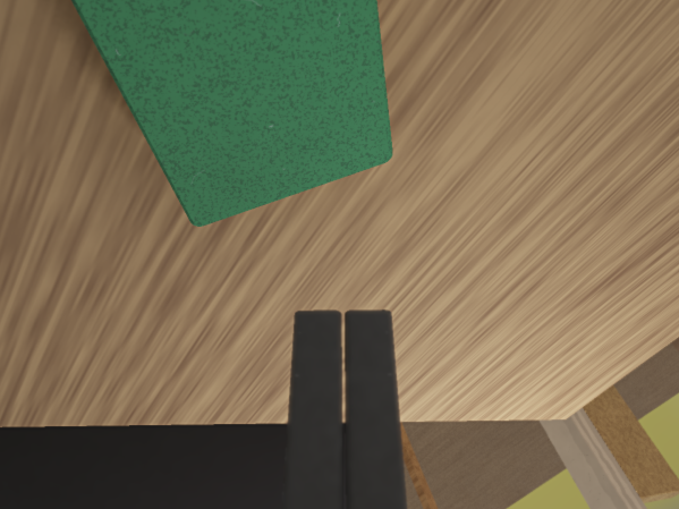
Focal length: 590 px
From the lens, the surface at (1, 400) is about 28 centimeters away.
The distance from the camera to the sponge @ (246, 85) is 17 centimeters.
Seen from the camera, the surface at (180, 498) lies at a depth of 62 centimeters.
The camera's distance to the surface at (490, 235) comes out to 30 centimeters.
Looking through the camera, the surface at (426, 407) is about 45 centimeters away.
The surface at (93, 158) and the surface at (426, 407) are 32 centimeters apart.
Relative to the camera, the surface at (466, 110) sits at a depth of 24 centimeters.
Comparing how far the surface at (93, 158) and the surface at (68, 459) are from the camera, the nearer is the surface at (93, 158).
